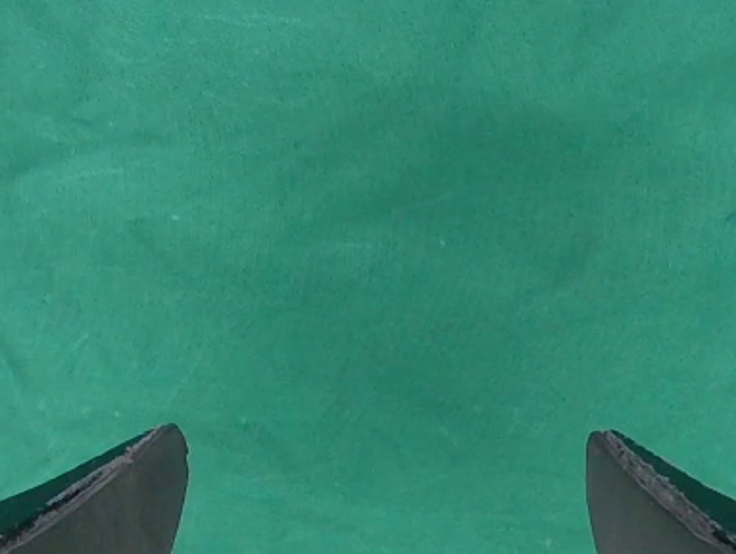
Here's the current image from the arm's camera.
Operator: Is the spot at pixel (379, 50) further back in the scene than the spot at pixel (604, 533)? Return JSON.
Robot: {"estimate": true}
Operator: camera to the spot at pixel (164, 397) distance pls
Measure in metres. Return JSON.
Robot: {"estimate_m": 0.287}
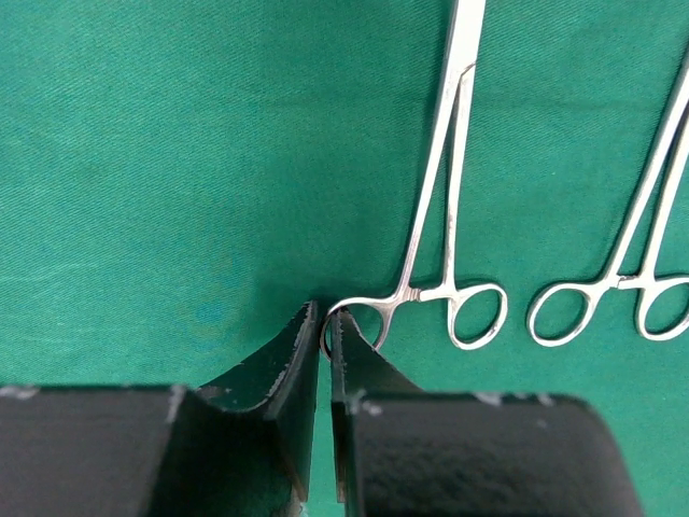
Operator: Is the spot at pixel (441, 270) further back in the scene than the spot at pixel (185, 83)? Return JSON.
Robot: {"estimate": true}
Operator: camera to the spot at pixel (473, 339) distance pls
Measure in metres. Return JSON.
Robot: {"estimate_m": 0.160}
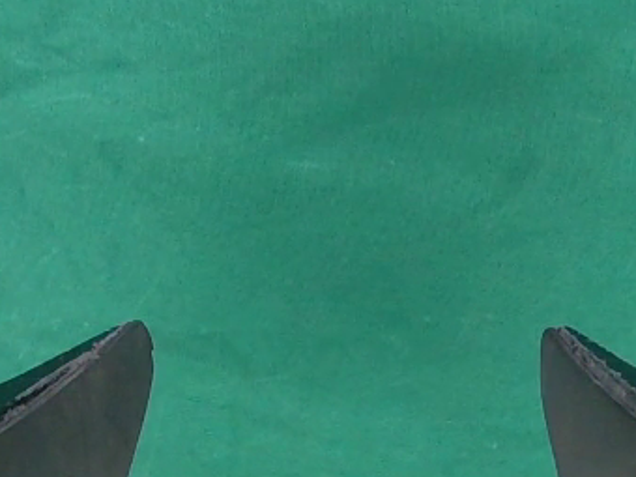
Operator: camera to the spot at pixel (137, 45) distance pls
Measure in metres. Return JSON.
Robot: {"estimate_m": 0.269}
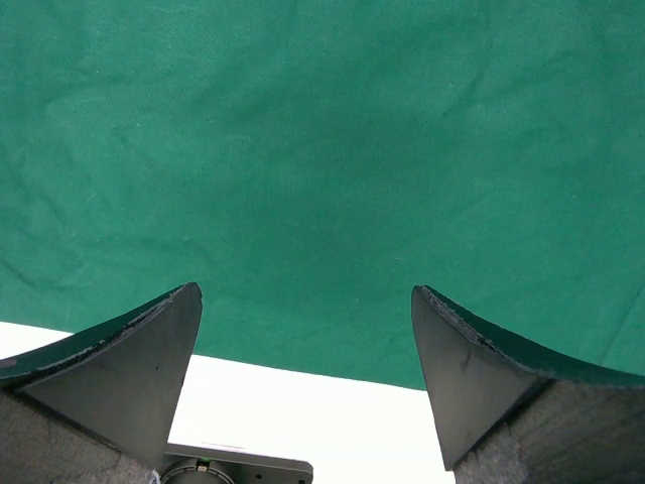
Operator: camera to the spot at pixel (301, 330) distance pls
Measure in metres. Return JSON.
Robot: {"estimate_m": 0.309}
